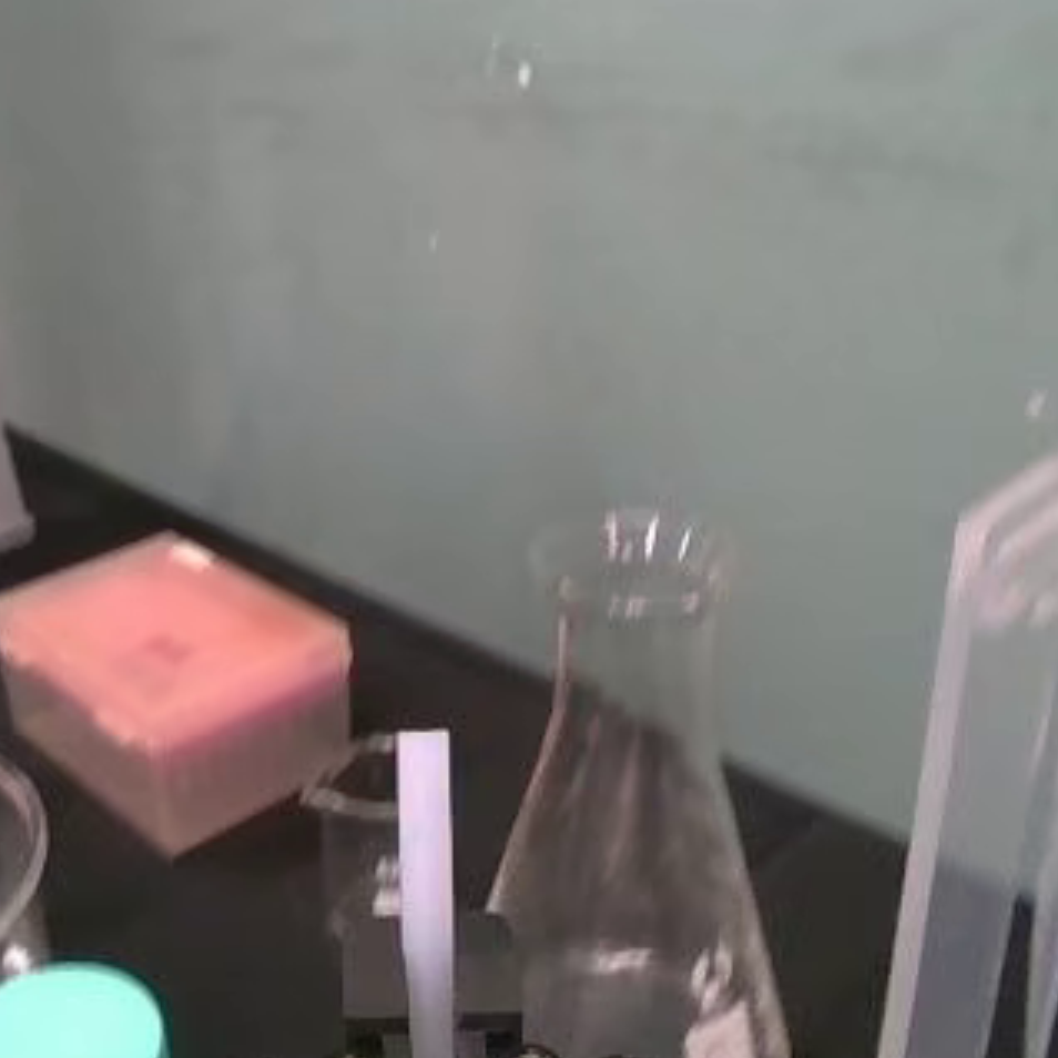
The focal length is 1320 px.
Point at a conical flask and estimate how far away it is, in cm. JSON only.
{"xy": [623, 893], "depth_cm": 29.7}
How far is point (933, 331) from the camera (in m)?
0.644
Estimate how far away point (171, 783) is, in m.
0.424
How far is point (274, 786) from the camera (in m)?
0.457
